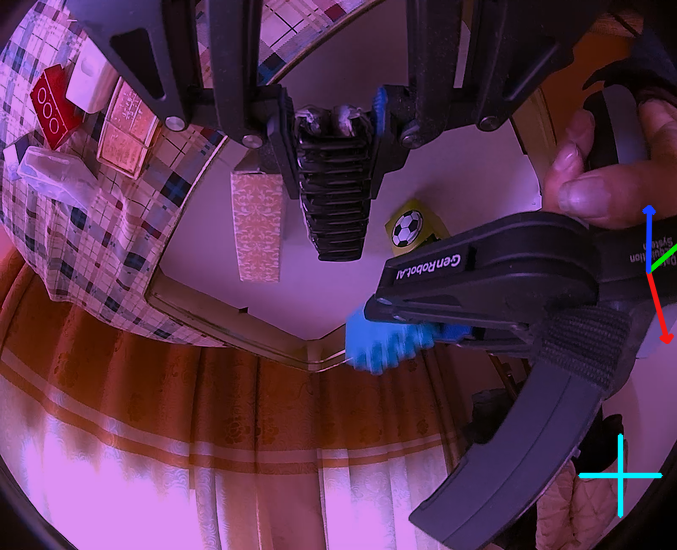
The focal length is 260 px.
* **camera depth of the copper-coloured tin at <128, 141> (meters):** 0.114
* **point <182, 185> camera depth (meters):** 0.163
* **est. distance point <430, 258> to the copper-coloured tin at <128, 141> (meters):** 0.184
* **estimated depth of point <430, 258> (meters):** 0.081
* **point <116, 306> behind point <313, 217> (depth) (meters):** 0.138
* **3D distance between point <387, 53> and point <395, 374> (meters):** 1.249
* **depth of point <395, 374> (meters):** 1.132
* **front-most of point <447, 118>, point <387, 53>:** point <447, 118>
